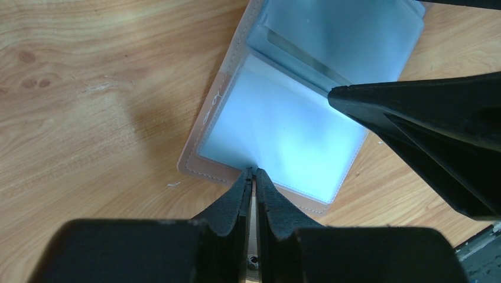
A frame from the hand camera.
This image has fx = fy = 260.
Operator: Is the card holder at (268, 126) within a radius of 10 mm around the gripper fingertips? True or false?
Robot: False.
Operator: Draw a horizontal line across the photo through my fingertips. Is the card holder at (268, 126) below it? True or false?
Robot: False.
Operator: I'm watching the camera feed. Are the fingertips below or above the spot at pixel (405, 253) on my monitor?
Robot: Above.
